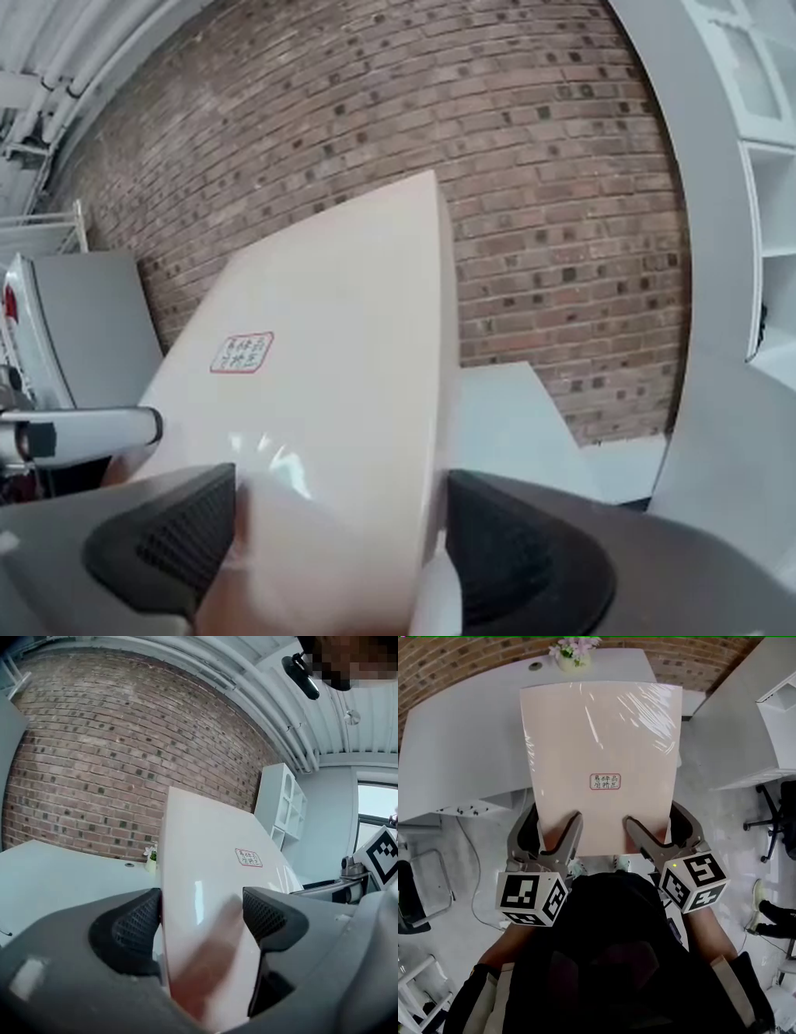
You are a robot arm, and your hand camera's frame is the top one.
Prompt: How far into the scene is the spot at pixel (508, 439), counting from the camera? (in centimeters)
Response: 48.5 centimeters, roughly.

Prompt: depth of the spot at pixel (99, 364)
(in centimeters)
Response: 68.2 centimeters.

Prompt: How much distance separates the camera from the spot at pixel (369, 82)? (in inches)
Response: I'd say 28.3 inches.

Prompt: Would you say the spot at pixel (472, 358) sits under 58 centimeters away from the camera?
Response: No.

